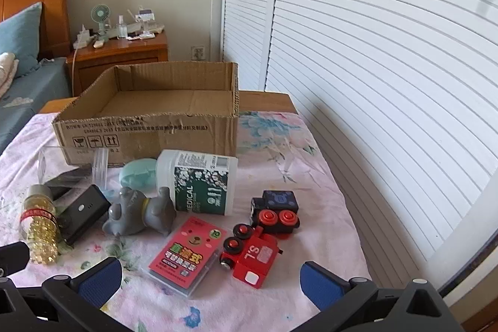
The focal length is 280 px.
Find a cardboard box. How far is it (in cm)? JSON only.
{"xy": [187, 99], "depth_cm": 50.5}
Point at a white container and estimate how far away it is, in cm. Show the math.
Pixel: (201, 181)
Edges: (156, 177), (234, 187)
Span in the image = √((234 - 156)² + (187 - 177)²) = 79 px
True span ≈ 8.1 cm
Distance = focal length × true span / span in the image = 280 × 8.1 / 79 = 28.7 cm
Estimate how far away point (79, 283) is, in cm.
9.6
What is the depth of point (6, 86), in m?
0.852
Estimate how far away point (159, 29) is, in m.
1.247
